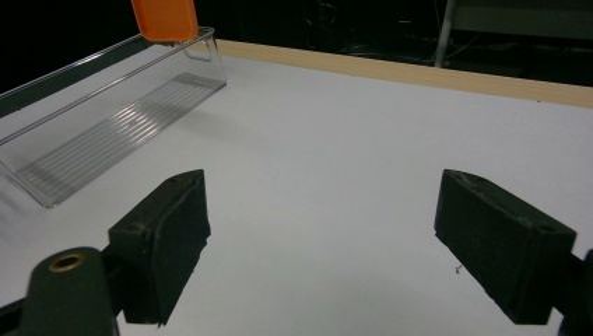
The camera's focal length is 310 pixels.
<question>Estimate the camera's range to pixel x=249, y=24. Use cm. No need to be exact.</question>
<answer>149</answer>
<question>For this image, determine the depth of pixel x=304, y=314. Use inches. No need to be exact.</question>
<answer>7</answer>
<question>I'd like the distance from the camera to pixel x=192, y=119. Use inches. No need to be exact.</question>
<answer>14</answer>
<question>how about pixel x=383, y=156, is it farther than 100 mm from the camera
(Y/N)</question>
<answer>Y</answer>
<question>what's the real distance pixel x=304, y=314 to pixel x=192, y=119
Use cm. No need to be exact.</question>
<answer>26</answer>
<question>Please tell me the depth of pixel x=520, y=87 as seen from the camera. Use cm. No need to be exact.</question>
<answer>37</answer>
